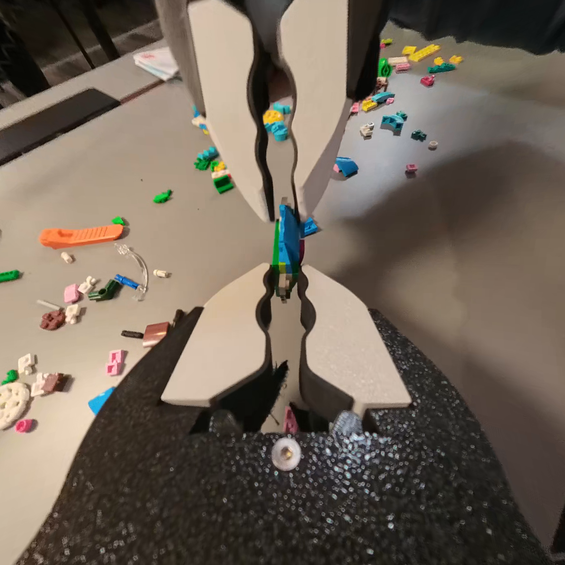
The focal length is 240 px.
The small blue-green lego assembly located at (287, 245) appears at a camera distance of 0.118 m.
Looking at the orange brick separator located at (81, 237) and the desk located at (464, 277), what sits nearer the lens is the desk.
The z-distance from the camera to the spot at pixel (5, 176) is 0.301 m.
Between the desk located at (464, 277) and the small blue-green lego assembly located at (287, 245), the distance is 0.142 m.
